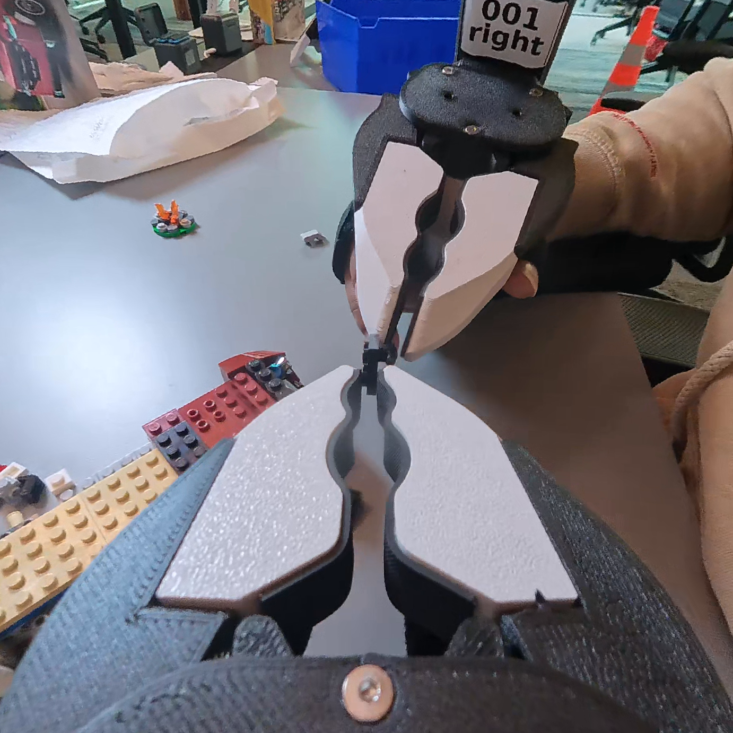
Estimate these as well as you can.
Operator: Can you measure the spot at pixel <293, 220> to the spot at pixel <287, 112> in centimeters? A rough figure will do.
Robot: 27 cm.
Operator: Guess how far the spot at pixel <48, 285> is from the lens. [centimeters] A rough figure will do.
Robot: 30 cm.
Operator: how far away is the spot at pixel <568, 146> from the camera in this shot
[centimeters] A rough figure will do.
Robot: 19 cm.
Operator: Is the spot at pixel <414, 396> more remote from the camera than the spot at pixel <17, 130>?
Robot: No.
